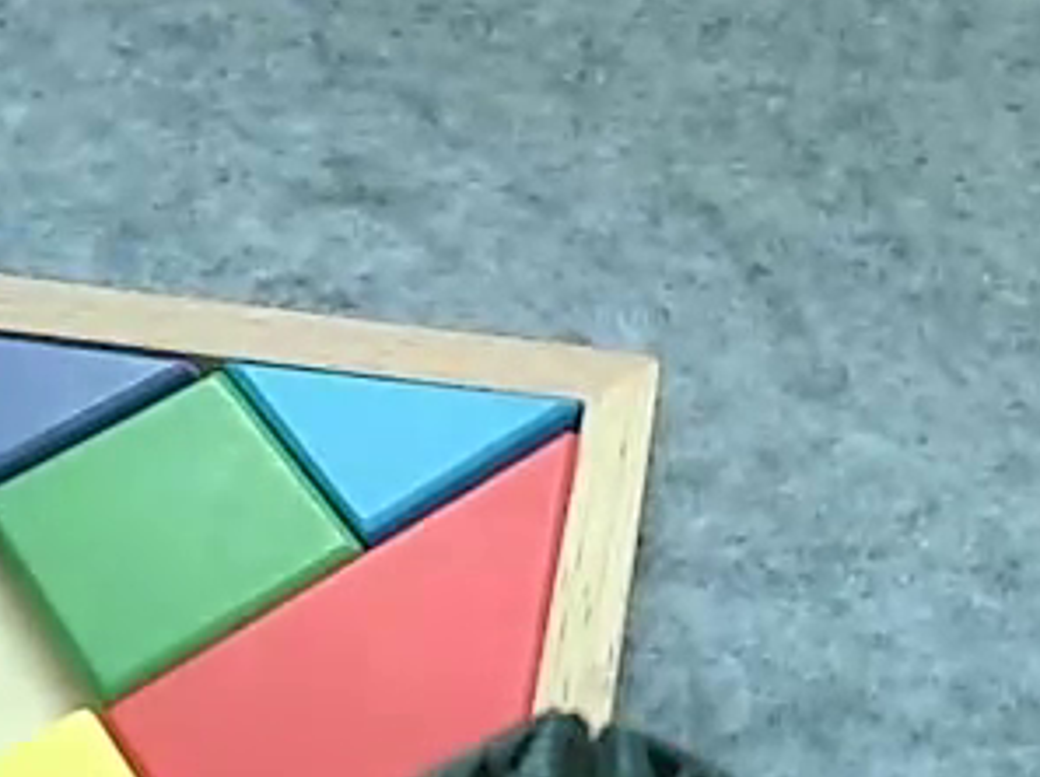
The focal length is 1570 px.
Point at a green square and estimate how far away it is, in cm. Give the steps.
Position in the image: (176, 523)
Opposite edges: (42, 601), (285, 455)
Size in pixels = sqrt((285 - 42)^2 + (601 - 455)^2) = 283 px
True size ≈ 3.3 cm
Depth = focal length * true size / size in pixels = 1570 * 3.3 / 283 = 18.3 cm
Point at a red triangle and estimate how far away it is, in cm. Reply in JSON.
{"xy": [348, 691], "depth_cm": 18.5}
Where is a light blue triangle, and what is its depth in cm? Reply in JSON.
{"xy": [393, 446], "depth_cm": 20.4}
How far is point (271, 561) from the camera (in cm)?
19.3
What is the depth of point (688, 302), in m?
0.233
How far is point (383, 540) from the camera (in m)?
0.197
